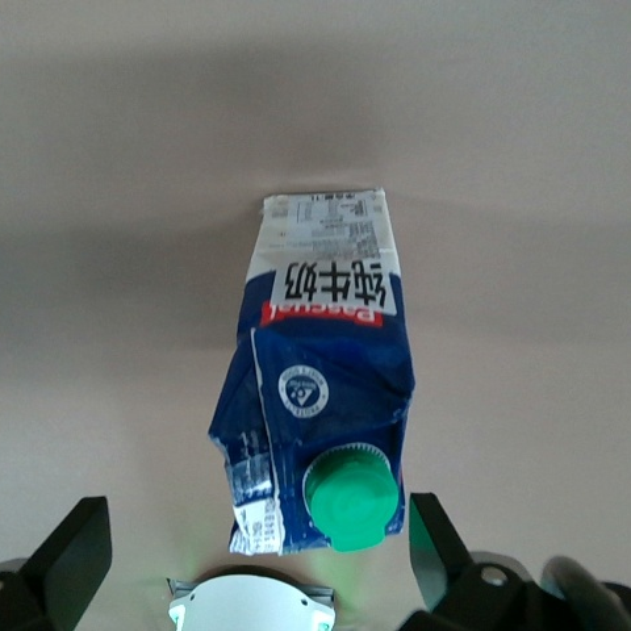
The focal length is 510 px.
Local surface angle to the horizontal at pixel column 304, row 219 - 89 deg
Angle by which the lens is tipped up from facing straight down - 33 deg
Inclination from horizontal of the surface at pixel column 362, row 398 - 64 deg
